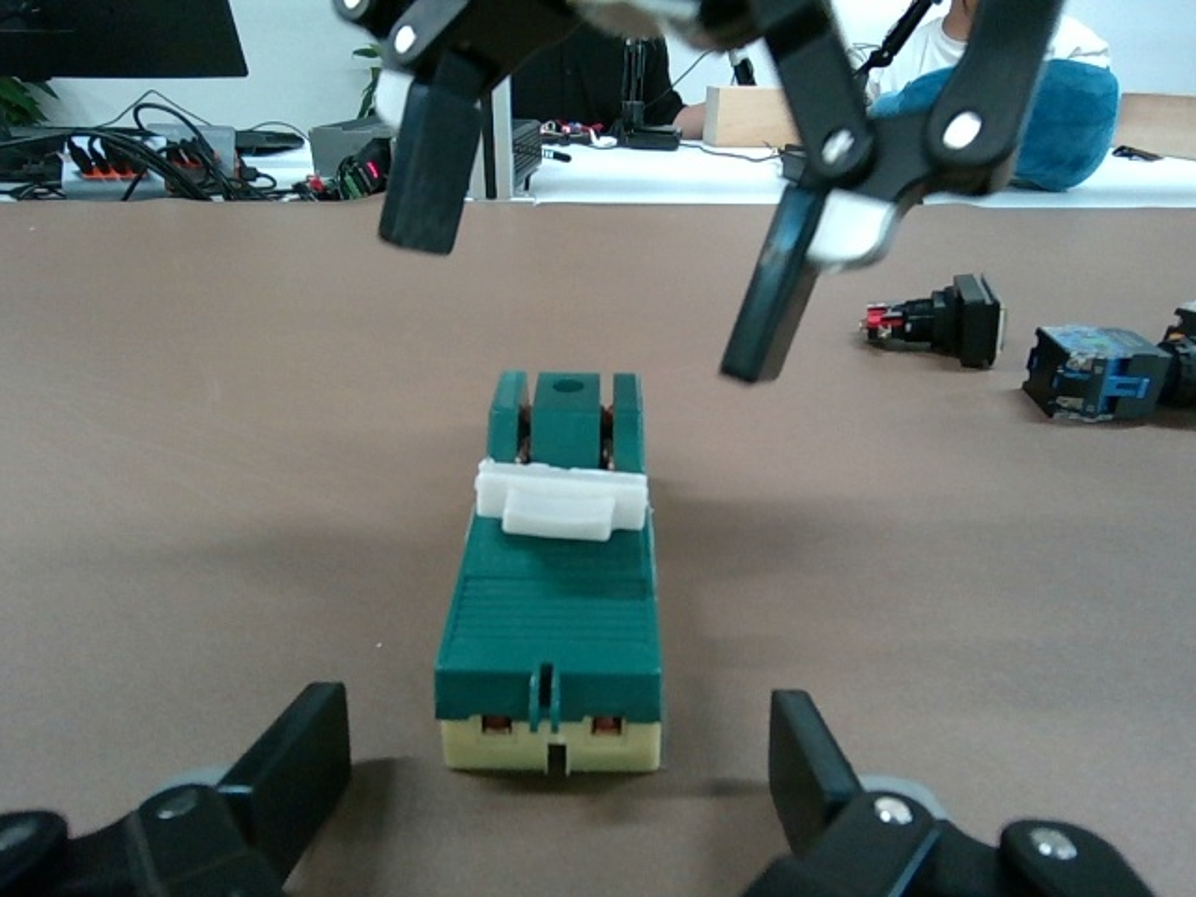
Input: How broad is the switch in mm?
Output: About 43 millimeters.
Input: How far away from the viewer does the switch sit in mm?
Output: About 151 millimeters.
